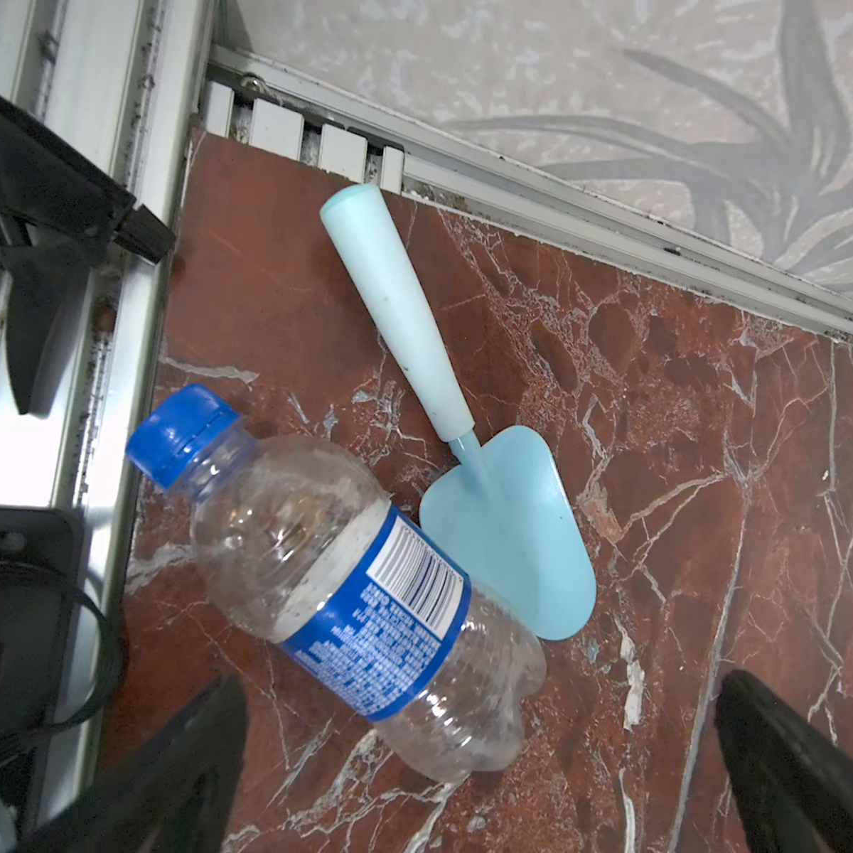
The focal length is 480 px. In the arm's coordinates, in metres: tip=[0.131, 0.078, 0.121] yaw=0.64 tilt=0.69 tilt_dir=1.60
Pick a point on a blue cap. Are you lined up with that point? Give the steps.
Blue cap: pixel (195, 416)
Going straight down, the gripper lands at: (392, 617)
Offset right in the picture ≈ -0.056 m
Offset up in the picture ≈ 0.058 m
Picture right, in the arm's axes = (cos(yaw), sin(yaw)) = (cos(0.64), sin(0.64)) = (0.802, 0.597)
Picture up, in the arm's axes = (-sin(yaw), cos(yaw)) = (-0.597, 0.802)
Move = offset right × picture right + offset up × picture up = -0.056 × (0.802, 0.597) + 0.058 × (-0.597, 0.802) = (-0.080, 0.013) m
Goal = tip + move = (0.131, 0.078) + (-0.080, 0.013) = (0.051, 0.091) m
Distance to move = √((-0.080)² + 0.013²) = 0.081 m
Lined up (within 0.02 m)? 0.081 ≥ 0.02, so no
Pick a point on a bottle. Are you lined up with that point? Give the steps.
Bottle: pixel (323, 573)
Going straight down, the gripper lands at: (392, 617)
Offset right in the picture ≈ -0.021 m
Offset up in the picture ≈ 0.014 m
Picture right, in the arm's axes = (cos(yaw), sin(yaw)) = (cos(0.64), sin(0.64)) = (0.802, 0.597)
Picture up, in the arm's axes = (-sin(yaw), cos(yaw)) = (-0.597, 0.802)
Move = offset right × picture right + offset up × picture up = -0.021 × (0.802, 0.597) + 0.014 × (-0.597, 0.802) = (-0.025, -0.001) m
Goal = tip + move = (0.131, 0.078) + (-0.025, -0.001) = (0.106, 0.077) m
Distance to move = √((-0.025)² + (-0.001)²) = 0.025 m
Lined up (within 0.02 m)? 0.025 ≥ 0.02, so no
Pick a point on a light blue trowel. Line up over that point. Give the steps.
Light blue trowel: pixel (498, 519)
Going straight down, the gripper lands at: (392, 617)
Offset right in the picture ≈ 0.066 m
Offset up in the picture ≈ 0.020 m
Picture right, in the arm's axes = (cos(yaw), sin(yaw)) = (cos(0.64), sin(0.64)) = (0.802, 0.597)
Picture up, in the arm's axes = (-sin(yaw), cos(yaw)) = (-0.597, 0.802)
Move = offset right × picture right + offset up × picture up = 0.066 × (0.802, 0.597) + 0.020 × (-0.597, 0.802) = (0.041, 0.055) m
Goal = tip + move = (0.131, 0.078) + (0.041, 0.055) = (0.172, 0.133) m
Distance to move = √(0.041² + 0.055²) = 0.069 m
Lined up already (within 0.02 m)? 0.069 ≥ 0.02, so no
